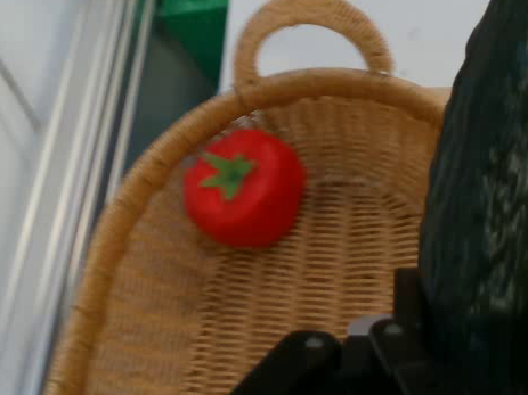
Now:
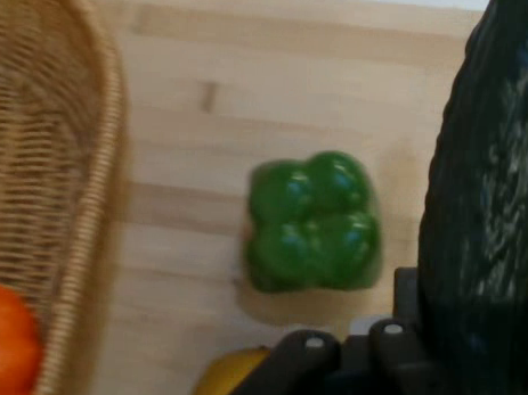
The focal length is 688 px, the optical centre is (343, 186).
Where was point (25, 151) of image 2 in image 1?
[401, 251]
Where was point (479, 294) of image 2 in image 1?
moved
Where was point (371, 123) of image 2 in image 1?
out of view
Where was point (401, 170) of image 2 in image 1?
out of view
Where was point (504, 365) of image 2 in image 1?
moved
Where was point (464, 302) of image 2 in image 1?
moved
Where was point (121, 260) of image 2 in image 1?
hidden
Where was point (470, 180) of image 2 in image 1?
moved
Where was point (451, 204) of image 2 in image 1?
moved
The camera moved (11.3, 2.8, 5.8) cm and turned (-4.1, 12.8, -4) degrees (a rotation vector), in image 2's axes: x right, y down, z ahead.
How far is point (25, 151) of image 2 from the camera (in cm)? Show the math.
Same point in image 1: (401, 251)
Lens distortion: small
With the camera's turn undone = (401, 251) rotated by (4.1, -12.8, 4) degrees = (244, 200)
Parallax in x = 244 − 25 = 219 px
Pixels from centre = 244 − 343 = -99 px
Depth = (focal length × move right − pixels from centre × move ahead) / parallax = (688 × 11.3 − (-99) × 5.8) / 219 = (7774.4 − (-574.2)) / 219 = 8348.6 / 219 = 38.1 cm
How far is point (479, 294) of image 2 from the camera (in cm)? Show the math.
Same point in image 1: it moved, so can't triangulate
Depth ≈ 15.1 cm
